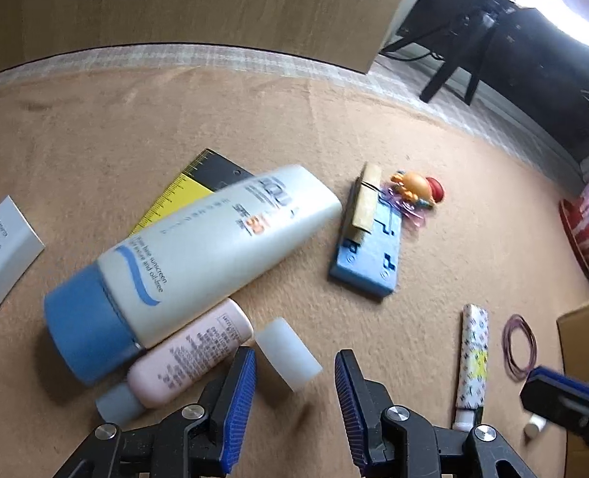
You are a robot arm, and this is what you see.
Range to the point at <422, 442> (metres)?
0.059
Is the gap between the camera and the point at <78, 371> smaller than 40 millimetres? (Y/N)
N
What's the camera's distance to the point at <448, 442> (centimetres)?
6.0
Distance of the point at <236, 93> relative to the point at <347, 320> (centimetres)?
18.0
